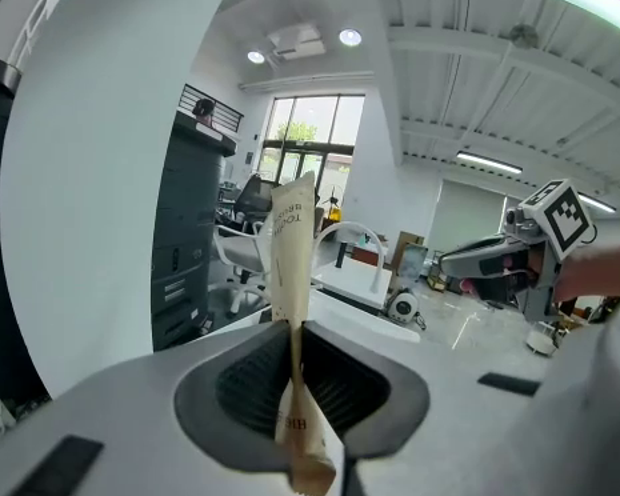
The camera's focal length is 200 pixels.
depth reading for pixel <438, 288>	4.16 m
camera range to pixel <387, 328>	0.69 m
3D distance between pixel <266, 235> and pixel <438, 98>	2.83 m
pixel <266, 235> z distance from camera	1.17 m
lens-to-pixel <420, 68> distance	1.55 m
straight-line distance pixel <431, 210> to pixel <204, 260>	5.21 m
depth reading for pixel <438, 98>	2.00 m
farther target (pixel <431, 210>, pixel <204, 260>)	Pixel <431, 210>
